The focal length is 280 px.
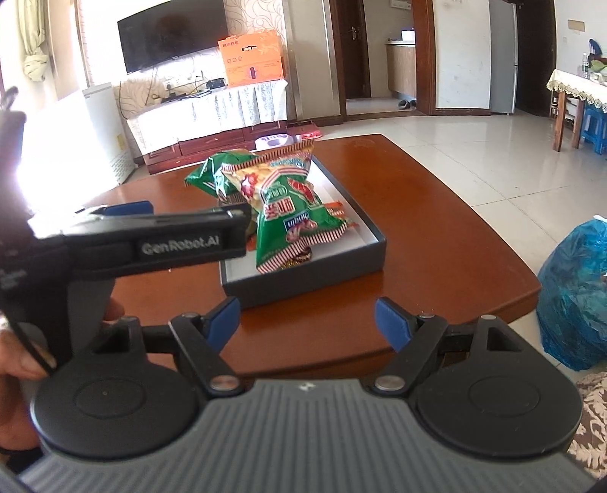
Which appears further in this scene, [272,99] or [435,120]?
[435,120]

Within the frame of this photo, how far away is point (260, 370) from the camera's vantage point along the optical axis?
0.23 meters

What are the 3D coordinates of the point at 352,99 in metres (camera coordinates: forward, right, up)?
(3.299, 0.556, 1.704)

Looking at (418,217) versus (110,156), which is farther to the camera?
(110,156)

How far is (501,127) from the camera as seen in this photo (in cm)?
216.4

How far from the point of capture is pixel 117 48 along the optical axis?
5.203 feet

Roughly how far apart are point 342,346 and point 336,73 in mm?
2353

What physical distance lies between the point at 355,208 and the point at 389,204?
83mm

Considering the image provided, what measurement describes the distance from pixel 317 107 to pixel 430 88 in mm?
1181

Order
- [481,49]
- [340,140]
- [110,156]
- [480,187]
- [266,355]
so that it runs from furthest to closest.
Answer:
[481,49] → [110,156] → [480,187] → [340,140] → [266,355]

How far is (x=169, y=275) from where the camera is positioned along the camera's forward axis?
335mm

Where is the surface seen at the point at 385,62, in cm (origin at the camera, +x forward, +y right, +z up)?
(318.5, 102.9, 229.6)

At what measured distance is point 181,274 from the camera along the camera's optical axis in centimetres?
33.5

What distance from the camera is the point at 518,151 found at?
1.68 meters

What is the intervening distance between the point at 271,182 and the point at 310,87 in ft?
7.14

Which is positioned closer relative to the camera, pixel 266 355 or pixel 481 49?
pixel 266 355

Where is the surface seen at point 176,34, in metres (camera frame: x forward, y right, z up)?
(1.624, -1.051, 1.565)

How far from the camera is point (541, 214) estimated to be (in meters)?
1.05

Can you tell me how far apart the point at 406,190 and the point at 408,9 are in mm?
3984

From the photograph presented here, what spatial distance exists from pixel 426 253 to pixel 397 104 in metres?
3.13

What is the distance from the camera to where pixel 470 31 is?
198.1 centimetres

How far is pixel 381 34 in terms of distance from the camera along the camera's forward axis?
9.695 ft

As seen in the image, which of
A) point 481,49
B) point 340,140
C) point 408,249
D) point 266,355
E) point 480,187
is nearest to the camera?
point 266,355
